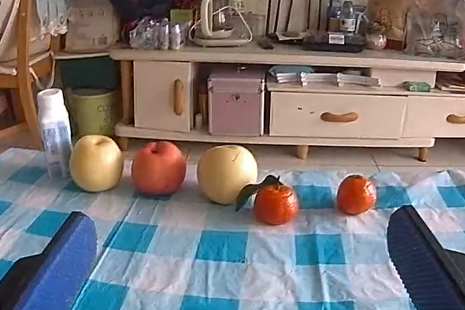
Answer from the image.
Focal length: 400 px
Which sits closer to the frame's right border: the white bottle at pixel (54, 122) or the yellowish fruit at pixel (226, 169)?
The yellowish fruit

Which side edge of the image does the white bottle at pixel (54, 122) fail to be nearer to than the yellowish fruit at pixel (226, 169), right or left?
Right

